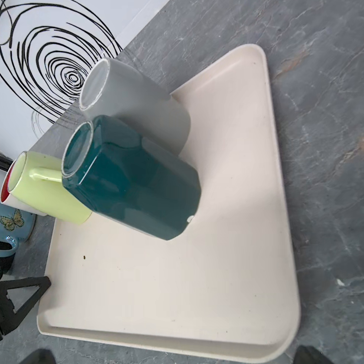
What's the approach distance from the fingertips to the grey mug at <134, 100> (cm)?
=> 20.6
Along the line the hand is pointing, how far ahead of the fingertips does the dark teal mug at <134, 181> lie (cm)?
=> 13.2
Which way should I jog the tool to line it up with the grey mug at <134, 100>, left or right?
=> left
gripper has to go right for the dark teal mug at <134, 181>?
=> No
